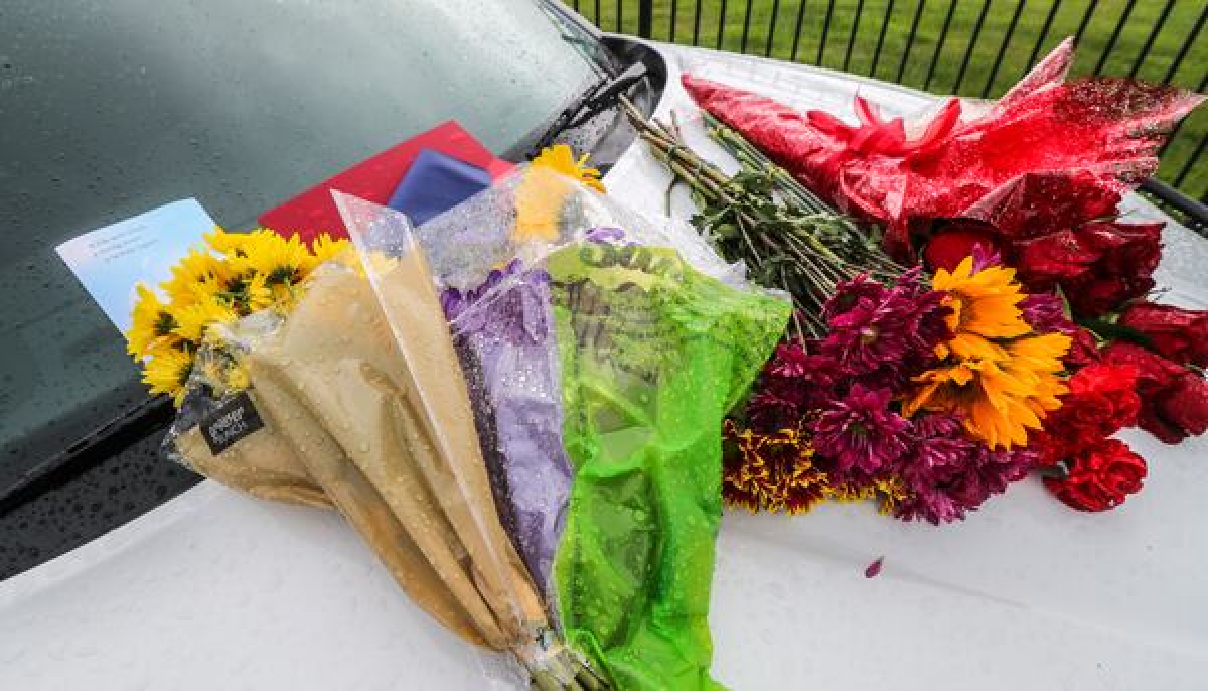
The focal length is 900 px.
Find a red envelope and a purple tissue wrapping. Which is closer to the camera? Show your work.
Red envelope: at (375, 182), depth ~ 83.4 cm
Purple tissue wrapping: at (518, 405), depth ~ 62.8 cm
Compare the depths: 62.8 < 83.4
Answer: purple tissue wrapping
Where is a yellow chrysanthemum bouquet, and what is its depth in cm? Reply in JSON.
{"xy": [218, 303], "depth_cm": 63.5}
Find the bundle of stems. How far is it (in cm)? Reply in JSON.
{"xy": [770, 220], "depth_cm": 84.1}
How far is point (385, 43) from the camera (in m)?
0.930
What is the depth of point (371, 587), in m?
0.641
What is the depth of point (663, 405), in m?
0.632
